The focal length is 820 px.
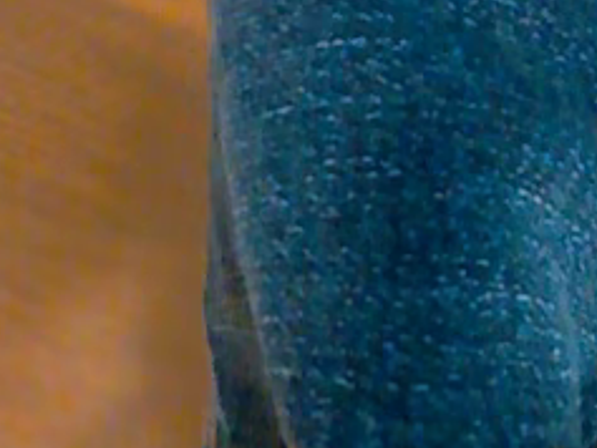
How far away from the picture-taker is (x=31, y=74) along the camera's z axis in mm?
427

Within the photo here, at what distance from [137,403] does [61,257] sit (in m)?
0.08

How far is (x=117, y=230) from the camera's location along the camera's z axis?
1.447 ft

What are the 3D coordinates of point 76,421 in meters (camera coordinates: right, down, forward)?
(-0.102, 0.093, 0.429)

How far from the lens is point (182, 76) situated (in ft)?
1.50

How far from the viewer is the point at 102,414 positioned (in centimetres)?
43.4

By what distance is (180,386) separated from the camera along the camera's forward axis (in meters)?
0.45

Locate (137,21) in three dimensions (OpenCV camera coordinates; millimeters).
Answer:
(-83, -108, 449)

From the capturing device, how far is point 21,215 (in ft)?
1.39

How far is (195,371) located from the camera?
45.4 cm

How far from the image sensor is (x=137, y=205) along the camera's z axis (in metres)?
0.45

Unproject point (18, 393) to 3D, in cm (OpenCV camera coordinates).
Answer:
(-12.5, 7.7, 41.9)

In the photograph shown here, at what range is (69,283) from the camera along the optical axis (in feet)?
1.41

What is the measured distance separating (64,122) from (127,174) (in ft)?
0.13
